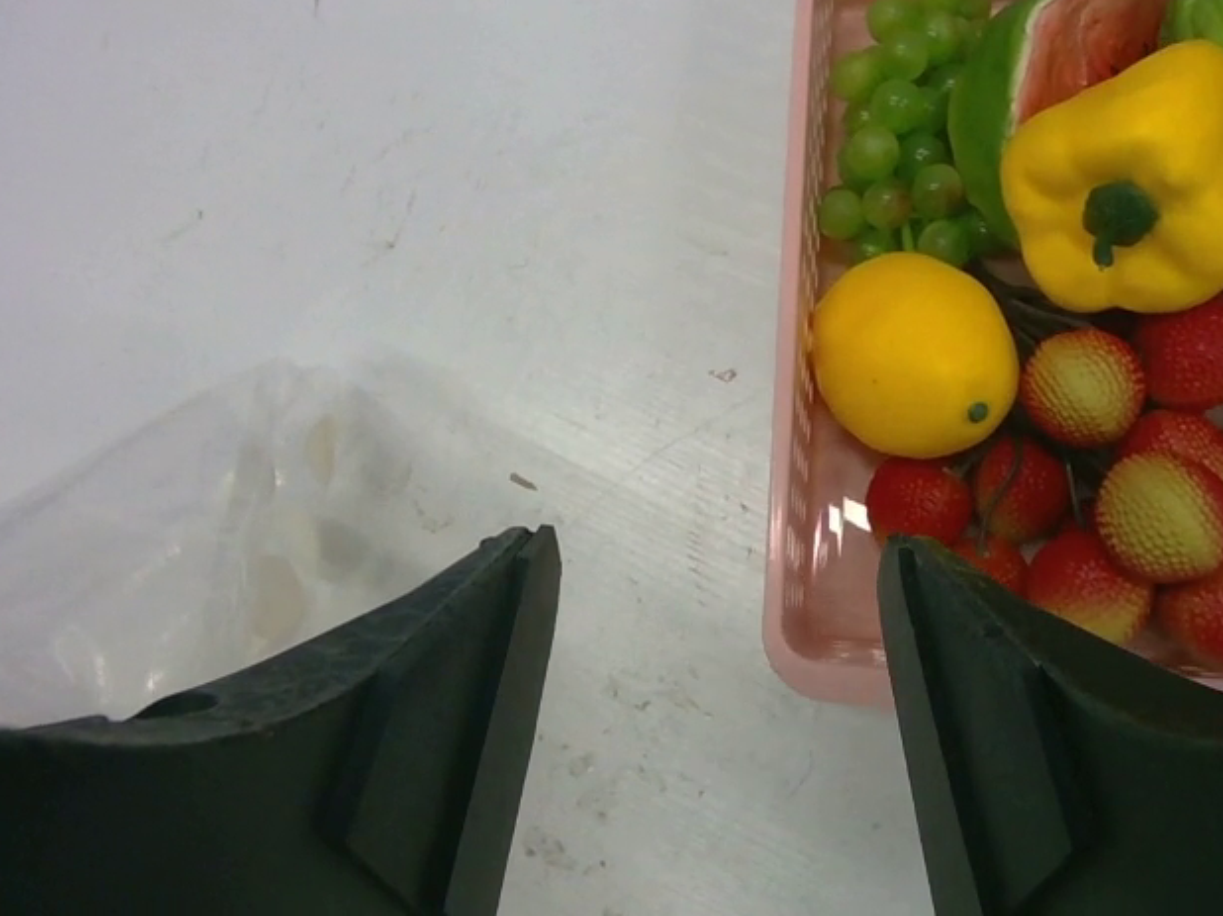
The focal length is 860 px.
Query: What's the actual width across the yellow round fruit?
Result: 6.1 cm or so.
Query: If I drew a straight line from the yellow round fruit at <915, 351> to the pepper at <1136, 173>, how long would it be?
Result: Somewhere around 7.7 cm.
Query: Camera distance of the pepper?
Result: 23.4 cm, roughly.
